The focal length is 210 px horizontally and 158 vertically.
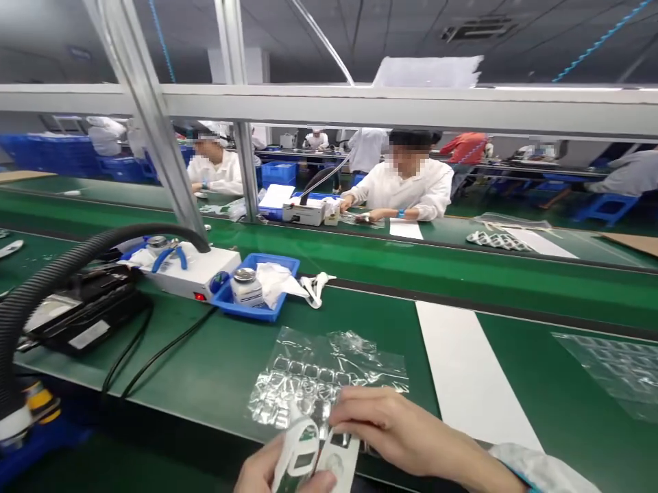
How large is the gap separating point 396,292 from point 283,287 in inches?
11.25

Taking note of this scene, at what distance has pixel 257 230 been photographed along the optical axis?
894 millimetres

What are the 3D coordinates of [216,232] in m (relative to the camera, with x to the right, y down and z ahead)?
(-0.718, -0.121, 1.272)

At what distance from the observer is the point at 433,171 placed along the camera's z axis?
104.6 cm

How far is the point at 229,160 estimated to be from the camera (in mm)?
1154

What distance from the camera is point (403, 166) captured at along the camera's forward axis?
995mm

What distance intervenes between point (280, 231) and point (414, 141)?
27.58 inches

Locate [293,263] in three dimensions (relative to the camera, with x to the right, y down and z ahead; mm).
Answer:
(-93, 59, 531)

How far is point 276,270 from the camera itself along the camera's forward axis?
527 millimetres

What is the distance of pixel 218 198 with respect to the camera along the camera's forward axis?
1.13 meters

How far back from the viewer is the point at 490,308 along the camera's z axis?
1.805 ft

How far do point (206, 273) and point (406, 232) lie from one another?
30.59 inches

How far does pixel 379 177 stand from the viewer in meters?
1.13

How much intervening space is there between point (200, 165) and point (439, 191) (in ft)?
4.27

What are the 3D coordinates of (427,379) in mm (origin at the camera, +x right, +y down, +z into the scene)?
(159, 292, 384)

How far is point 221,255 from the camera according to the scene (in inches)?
18.02
